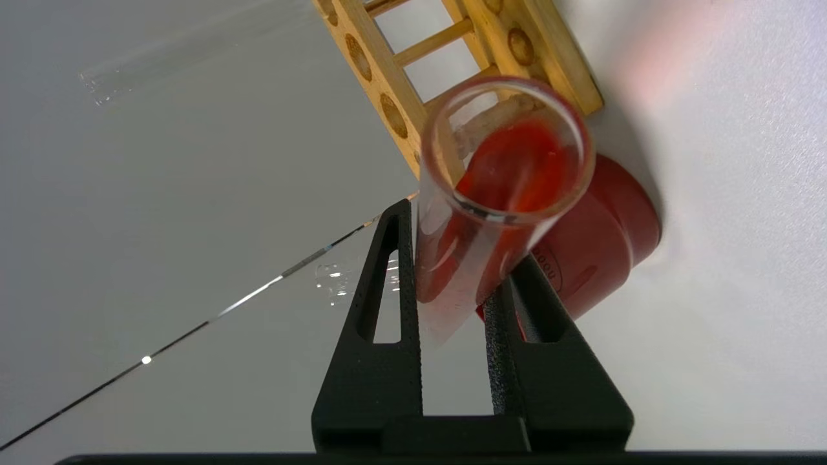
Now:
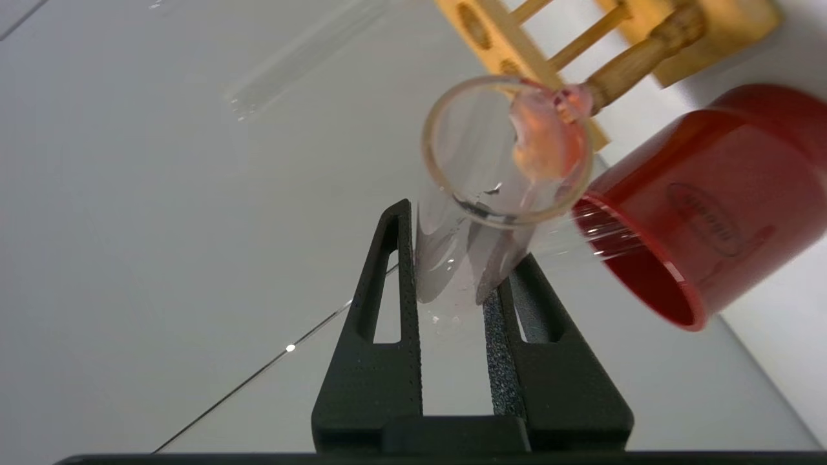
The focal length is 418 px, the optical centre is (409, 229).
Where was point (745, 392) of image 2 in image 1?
hidden
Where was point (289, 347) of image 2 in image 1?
[145, 359]
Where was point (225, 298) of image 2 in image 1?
[73, 300]
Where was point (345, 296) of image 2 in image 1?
[218, 307]
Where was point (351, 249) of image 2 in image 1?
[231, 258]
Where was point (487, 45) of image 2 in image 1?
[369, 77]
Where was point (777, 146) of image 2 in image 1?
[596, 205]
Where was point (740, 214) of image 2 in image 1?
[565, 257]
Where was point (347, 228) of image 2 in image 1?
[228, 235]
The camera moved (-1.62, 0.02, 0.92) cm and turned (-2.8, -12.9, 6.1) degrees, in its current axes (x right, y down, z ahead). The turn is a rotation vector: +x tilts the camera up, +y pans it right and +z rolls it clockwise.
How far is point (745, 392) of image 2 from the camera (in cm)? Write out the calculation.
Match in image 1: hidden, so can't triangulate
Depth by eye: about 38.6 cm
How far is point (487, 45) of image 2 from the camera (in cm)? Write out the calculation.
Match in image 1: (369, 77)
Lens distortion: small
Without the rotation = (369, 77) rotated by (2.8, 12.9, -6.1) degrees = (446, 54)
Shift in x = 446 - 487 = -41 px
Pixels from centre = 446 - 409 = 37 px
Depth = (focal length * move right - pixels from centre * move ahead) / shift = (418 * (-1.62) - 37 * 0.92) / (-41) = (-677.16 - 34.04) / (-41) = -711.2 / (-41) = 17.3 cm
